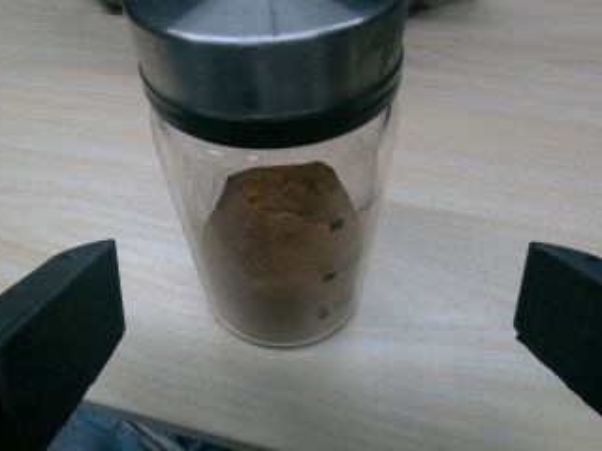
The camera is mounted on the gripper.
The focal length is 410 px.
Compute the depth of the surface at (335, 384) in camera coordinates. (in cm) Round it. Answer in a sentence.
The surface at (335, 384) has a depth from the camera of 13 centimeters.
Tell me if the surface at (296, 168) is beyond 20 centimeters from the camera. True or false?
false
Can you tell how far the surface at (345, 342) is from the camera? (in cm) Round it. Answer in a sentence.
In this image, the depth of the surface at (345, 342) is roughly 14 centimeters.
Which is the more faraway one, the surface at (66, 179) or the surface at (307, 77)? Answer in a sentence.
Depth comparison of the surface at (66, 179) and the surface at (307, 77): the farther is the surface at (66, 179).
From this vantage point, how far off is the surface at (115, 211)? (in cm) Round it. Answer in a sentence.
The surface at (115, 211) lies at roughly 18 centimeters from the camera.
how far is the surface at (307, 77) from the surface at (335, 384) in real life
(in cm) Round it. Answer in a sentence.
A straight line from the surface at (335, 384) to the surface at (307, 77) would be 10 centimeters long.
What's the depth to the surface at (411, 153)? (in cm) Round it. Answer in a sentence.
Along the camera's viewing axis, the surface at (411, 153) is 20 centimeters out.
